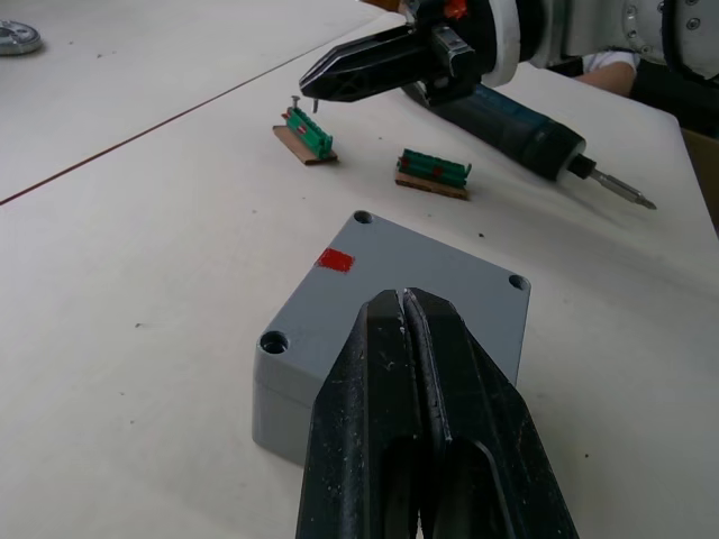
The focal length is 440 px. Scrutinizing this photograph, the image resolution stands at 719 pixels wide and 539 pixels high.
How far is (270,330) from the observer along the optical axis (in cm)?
12.5

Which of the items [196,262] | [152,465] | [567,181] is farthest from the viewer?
[567,181]

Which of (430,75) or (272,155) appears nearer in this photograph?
(430,75)

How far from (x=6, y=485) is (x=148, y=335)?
0.06 m

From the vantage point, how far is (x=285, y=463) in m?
0.15

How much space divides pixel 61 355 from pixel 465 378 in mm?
158

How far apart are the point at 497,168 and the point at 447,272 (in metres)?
0.21

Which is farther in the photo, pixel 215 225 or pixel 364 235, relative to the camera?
pixel 215 225

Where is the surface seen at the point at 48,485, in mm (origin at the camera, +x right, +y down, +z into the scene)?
(-93, 65, 130)

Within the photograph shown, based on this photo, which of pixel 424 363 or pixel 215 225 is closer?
pixel 424 363

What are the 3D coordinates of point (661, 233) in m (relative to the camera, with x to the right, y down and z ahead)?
(0.222, -0.026, 0.322)

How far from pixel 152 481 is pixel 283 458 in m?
0.04

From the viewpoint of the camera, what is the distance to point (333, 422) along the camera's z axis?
0.212ft

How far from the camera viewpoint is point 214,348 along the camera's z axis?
178 millimetres

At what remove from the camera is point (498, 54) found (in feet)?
0.76

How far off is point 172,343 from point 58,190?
11.3cm

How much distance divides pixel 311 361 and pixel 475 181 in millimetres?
237

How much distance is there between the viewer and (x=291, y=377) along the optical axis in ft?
0.40

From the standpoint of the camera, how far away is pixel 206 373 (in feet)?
0.56

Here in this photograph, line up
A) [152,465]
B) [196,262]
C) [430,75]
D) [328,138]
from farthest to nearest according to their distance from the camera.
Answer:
[328,138]
[430,75]
[196,262]
[152,465]

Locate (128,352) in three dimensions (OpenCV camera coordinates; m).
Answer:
(-0.089, 0.032, 0.169)

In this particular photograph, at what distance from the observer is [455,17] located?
22.7 centimetres

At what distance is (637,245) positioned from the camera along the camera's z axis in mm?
302
